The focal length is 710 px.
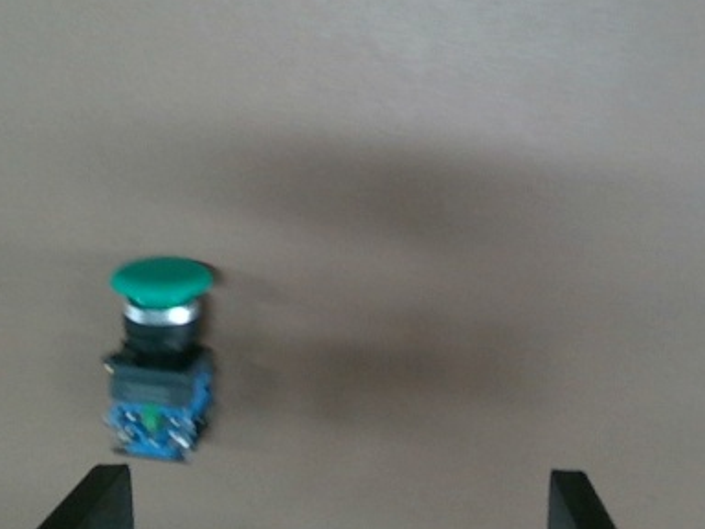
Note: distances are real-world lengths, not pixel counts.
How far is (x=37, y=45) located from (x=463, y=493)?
0.26 m

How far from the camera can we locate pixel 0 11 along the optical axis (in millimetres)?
288

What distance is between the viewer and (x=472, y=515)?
32.0cm

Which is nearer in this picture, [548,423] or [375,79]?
[375,79]

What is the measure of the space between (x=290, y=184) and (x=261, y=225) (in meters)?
0.02

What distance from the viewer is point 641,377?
0.29 meters

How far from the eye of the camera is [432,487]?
0.32m

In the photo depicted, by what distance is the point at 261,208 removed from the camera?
296 millimetres

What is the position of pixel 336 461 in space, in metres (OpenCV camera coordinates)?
(-0.006, 0.087, 0.321)

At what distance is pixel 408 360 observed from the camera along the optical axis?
30.5cm

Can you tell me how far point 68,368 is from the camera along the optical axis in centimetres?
32.5

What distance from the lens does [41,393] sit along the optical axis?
1.080ft

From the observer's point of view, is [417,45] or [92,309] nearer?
[417,45]

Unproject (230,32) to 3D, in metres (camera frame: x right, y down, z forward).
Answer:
(-0.048, -0.092, 0.279)

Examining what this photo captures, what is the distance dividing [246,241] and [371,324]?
0.06m

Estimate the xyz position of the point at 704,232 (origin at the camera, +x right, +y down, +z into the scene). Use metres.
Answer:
(0.142, -0.013, 0.277)

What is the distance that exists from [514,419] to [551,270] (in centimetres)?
6.8

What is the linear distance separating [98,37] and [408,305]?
0.17 metres

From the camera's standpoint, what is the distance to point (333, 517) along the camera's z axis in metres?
0.33

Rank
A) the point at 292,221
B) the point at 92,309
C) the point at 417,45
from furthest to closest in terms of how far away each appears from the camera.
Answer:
the point at 92,309 > the point at 292,221 > the point at 417,45

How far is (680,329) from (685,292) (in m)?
0.02

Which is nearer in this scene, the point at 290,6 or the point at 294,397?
the point at 290,6

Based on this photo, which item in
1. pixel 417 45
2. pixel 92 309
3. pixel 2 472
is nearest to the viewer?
pixel 417 45
